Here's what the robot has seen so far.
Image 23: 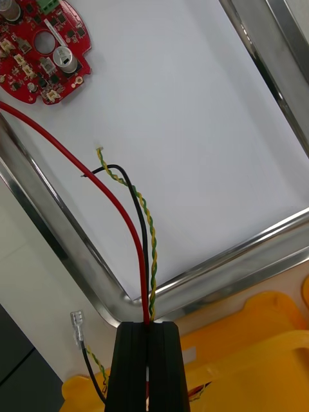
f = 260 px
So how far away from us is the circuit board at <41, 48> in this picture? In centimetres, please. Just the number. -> 21.9
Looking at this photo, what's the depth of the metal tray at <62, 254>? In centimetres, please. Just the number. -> 23.8
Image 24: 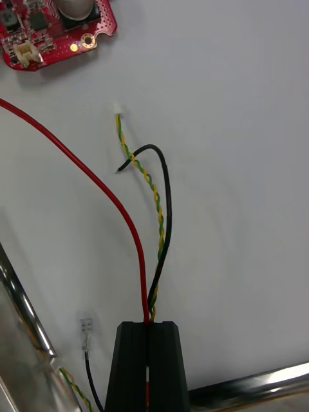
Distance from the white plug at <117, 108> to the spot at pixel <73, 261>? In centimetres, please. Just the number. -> 8.5
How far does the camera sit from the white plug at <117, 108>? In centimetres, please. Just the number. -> 12.4
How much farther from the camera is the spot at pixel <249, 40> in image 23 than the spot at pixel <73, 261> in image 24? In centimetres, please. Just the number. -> 5.8
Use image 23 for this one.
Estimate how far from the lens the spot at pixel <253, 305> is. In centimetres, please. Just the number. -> 24.9
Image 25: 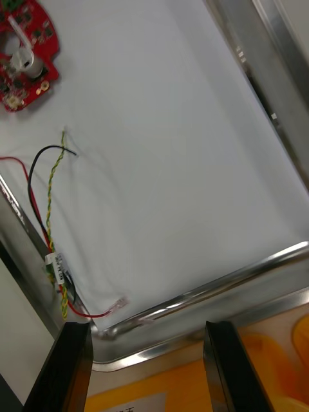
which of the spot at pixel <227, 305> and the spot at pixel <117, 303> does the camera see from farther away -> spot at pixel <117, 303>
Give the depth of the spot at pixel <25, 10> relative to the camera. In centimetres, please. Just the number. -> 18.9
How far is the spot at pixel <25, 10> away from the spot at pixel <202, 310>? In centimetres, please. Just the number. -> 26.7
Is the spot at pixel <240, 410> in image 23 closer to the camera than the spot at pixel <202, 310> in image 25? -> no
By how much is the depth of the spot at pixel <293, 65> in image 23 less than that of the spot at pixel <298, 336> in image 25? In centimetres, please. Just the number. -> 2.8
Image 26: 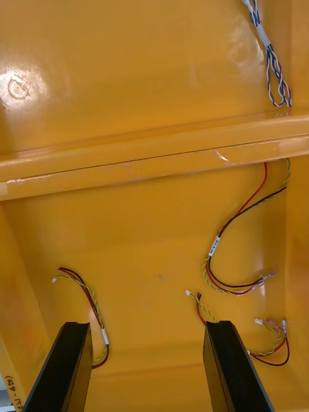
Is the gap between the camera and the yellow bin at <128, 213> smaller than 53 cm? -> yes
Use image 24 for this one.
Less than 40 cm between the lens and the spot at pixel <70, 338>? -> yes
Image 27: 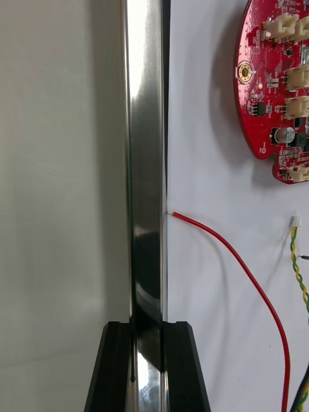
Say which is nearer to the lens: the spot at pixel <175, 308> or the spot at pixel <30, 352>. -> spot at pixel <30, 352>
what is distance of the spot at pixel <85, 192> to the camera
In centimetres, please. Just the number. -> 11.4
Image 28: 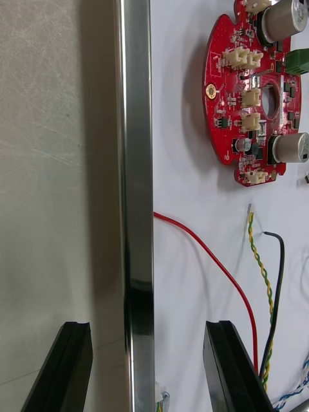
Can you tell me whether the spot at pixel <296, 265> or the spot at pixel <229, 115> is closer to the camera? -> spot at pixel <229, 115>
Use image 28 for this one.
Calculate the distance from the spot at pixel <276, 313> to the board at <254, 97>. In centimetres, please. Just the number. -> 15.4
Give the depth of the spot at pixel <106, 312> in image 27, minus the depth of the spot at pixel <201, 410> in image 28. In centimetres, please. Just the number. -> -3.6
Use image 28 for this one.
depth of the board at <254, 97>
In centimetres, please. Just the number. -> 12.6
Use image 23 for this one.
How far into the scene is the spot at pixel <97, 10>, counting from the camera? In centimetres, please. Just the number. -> 21.1
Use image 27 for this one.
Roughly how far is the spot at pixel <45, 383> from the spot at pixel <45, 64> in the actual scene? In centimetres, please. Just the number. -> 15.3
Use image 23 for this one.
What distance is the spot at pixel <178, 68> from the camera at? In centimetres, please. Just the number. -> 21.2
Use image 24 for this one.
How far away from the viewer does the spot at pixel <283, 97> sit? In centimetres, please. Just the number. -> 12.1
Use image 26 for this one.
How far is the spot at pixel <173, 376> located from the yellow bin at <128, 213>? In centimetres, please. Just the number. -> 22.9
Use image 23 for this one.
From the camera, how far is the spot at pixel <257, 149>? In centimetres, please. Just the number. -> 21.8
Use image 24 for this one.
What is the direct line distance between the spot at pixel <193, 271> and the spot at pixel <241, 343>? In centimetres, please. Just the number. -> 5.6
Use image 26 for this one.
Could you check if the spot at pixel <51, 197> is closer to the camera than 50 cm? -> yes
